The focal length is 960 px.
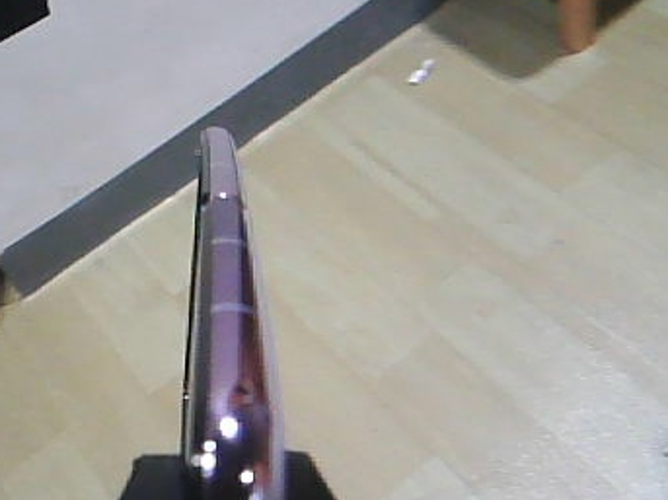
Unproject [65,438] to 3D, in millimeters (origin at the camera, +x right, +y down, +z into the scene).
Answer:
(-395, 280, 1380)

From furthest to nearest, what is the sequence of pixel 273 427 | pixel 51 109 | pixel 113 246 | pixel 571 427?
pixel 113 246, pixel 51 109, pixel 571 427, pixel 273 427

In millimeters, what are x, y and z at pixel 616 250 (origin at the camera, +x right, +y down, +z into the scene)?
(382, 1, 1376)

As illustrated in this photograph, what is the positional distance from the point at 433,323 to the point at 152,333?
42.9cm

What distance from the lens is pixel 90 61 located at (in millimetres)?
1399

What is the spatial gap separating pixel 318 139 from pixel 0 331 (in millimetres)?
623

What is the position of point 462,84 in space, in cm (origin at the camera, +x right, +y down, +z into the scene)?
(21.0, -27.4, 164.7)

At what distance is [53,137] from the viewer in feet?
4.714

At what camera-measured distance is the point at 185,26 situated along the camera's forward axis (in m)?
1.470

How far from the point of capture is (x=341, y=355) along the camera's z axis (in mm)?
1366

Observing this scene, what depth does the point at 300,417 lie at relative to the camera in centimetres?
131.6

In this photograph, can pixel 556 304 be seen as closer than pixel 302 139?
Yes

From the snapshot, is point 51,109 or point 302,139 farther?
point 302,139

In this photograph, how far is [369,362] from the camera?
1.347 metres

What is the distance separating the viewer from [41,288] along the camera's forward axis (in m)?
1.579

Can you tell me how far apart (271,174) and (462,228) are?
348 mm

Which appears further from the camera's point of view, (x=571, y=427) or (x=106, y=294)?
(x=106, y=294)

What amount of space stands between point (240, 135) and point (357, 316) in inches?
16.30

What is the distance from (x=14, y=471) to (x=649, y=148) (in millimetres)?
1039

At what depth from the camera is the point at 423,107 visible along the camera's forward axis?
1.634m

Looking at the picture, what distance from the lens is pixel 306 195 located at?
1.575m

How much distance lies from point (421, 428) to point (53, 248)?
27.00 inches

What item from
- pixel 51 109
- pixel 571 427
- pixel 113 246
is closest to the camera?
pixel 571 427
